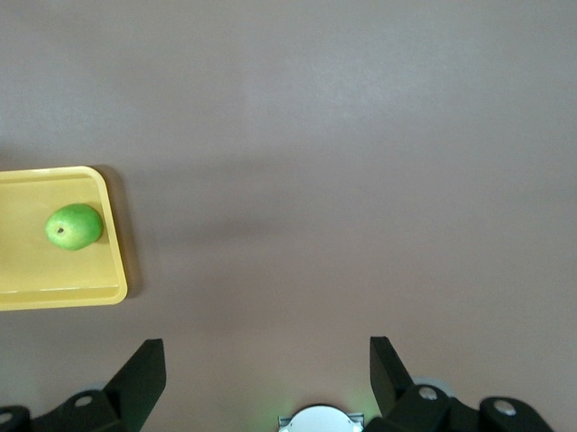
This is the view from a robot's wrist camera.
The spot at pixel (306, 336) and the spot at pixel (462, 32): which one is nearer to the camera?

The spot at pixel (462, 32), it seems.

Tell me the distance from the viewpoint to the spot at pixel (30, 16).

That's 0.55 m.

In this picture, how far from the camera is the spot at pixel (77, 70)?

Maybe 0.58 m.

